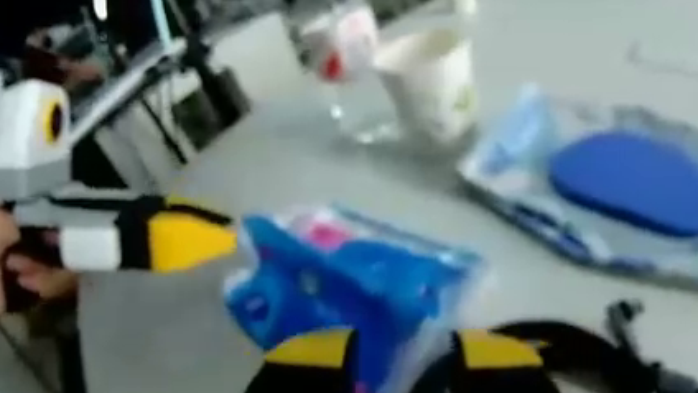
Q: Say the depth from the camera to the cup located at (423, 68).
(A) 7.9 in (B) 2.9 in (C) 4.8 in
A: A
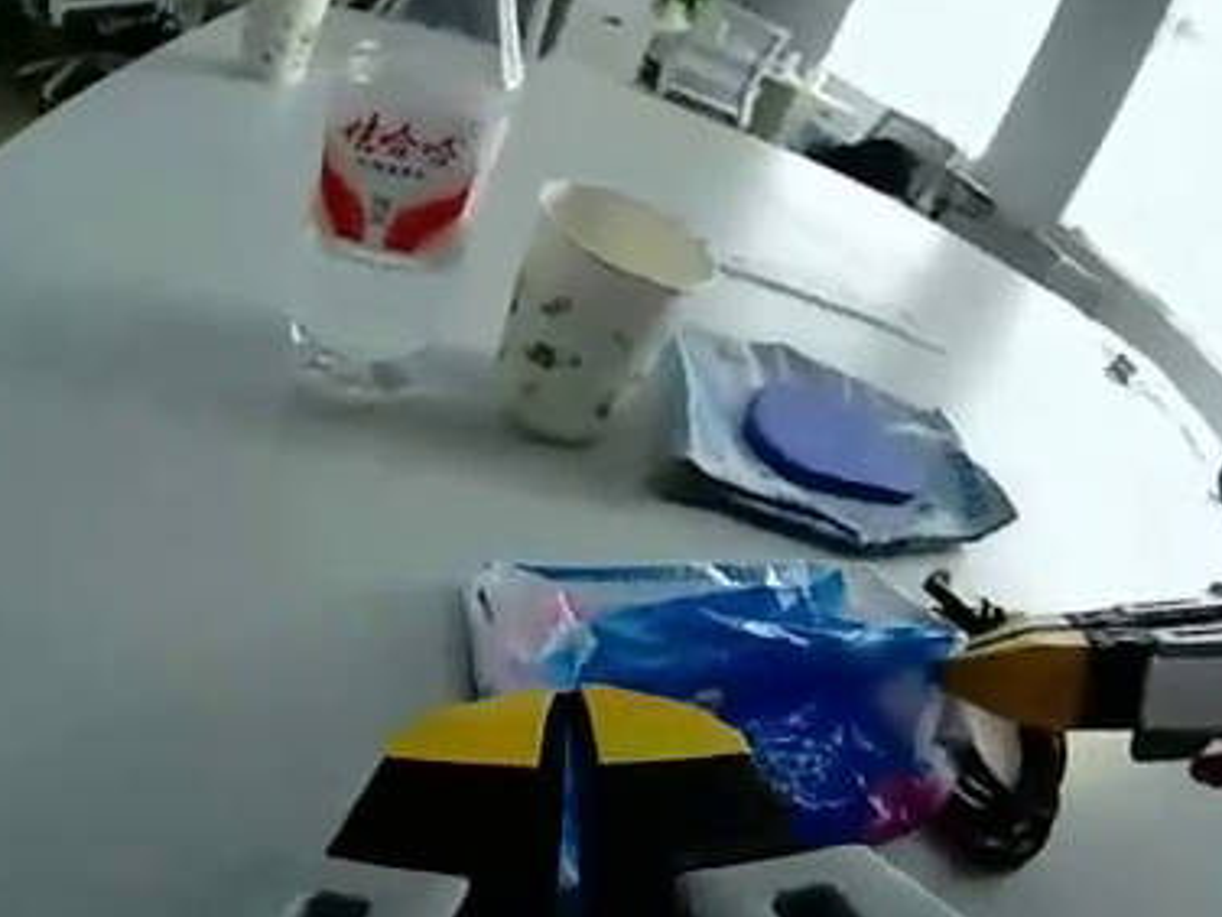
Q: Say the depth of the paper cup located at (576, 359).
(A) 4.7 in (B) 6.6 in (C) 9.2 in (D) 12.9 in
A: C
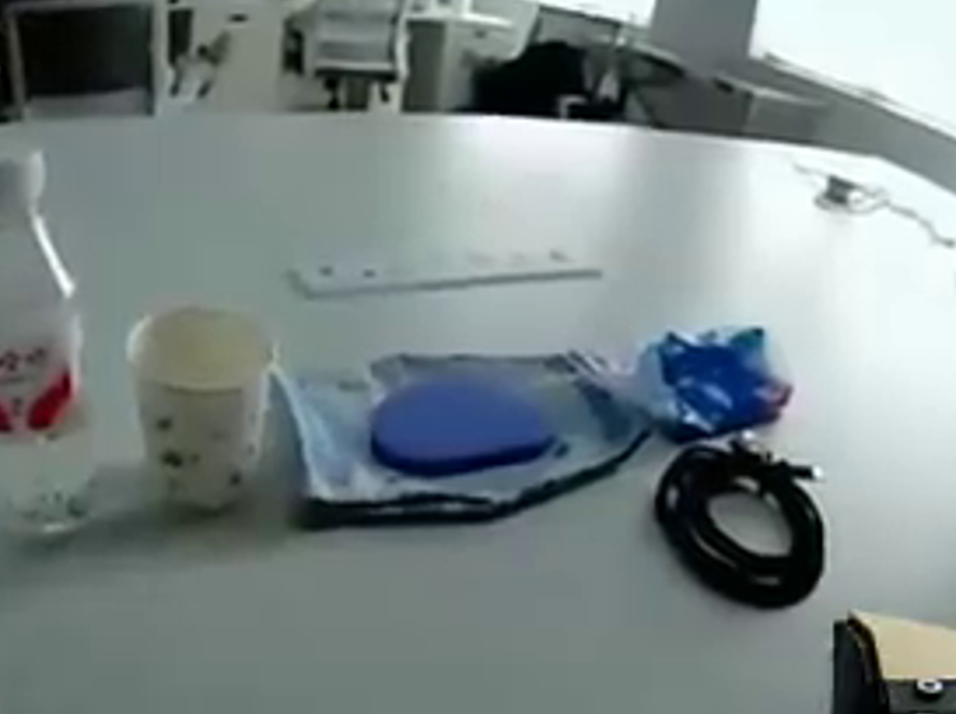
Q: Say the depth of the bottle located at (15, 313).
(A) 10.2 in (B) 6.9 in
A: A
